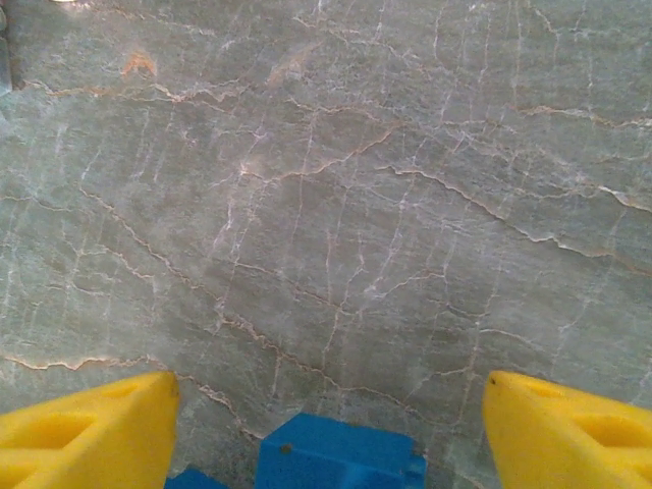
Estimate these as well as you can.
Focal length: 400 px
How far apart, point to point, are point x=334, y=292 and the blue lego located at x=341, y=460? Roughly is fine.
6 cm

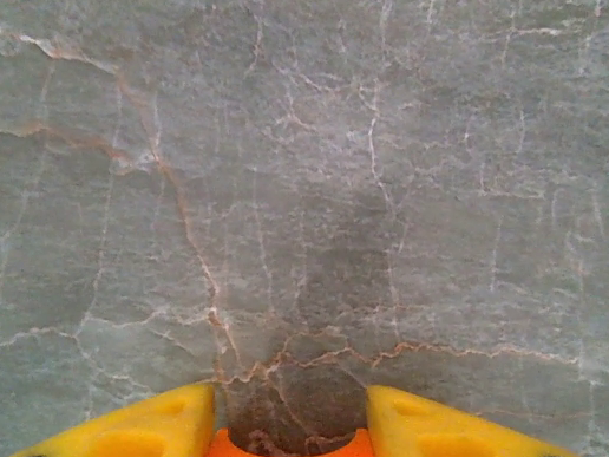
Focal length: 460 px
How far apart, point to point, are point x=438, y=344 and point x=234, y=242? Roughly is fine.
5 cm

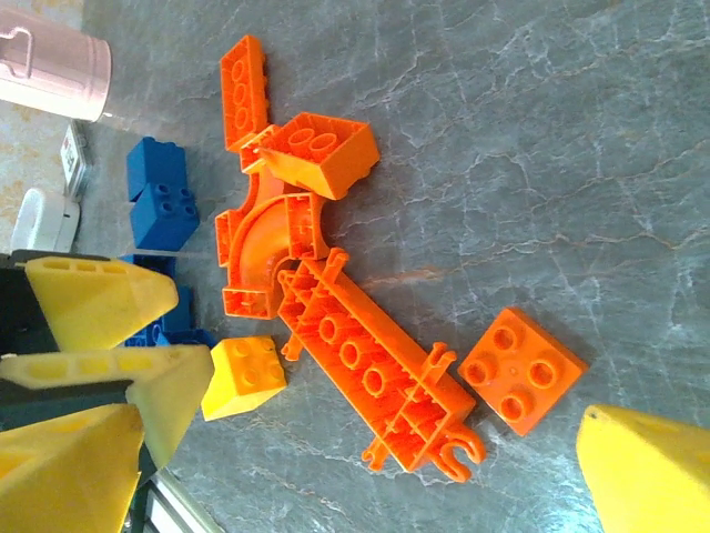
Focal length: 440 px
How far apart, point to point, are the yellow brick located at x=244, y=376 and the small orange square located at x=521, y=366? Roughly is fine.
14 cm

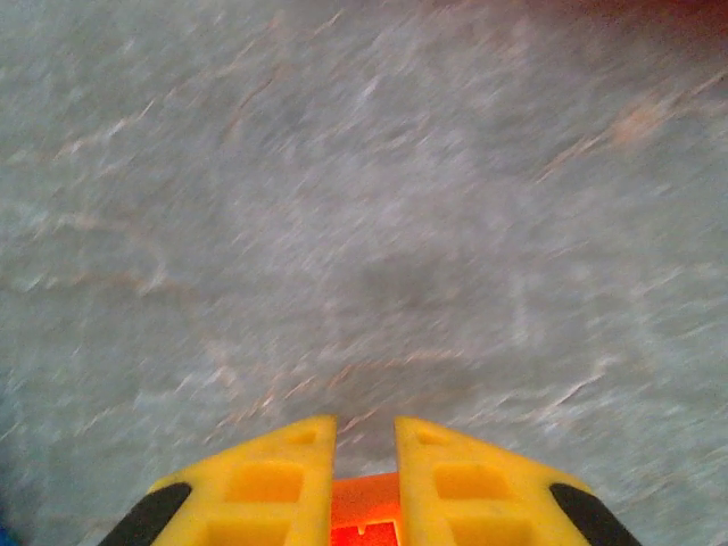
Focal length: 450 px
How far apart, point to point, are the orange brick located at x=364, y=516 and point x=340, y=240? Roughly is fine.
8 cm

